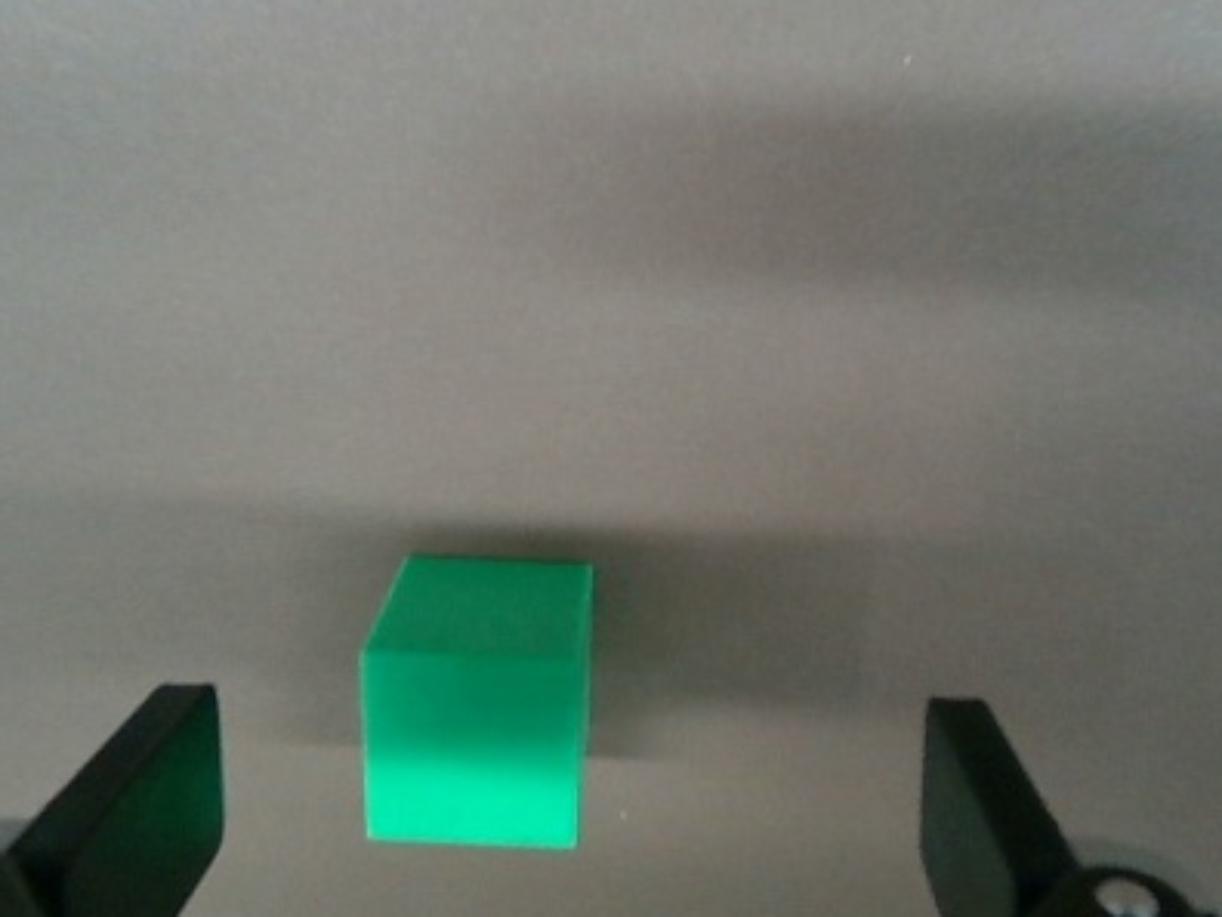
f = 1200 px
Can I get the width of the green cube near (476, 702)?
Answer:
1.4 in wide.
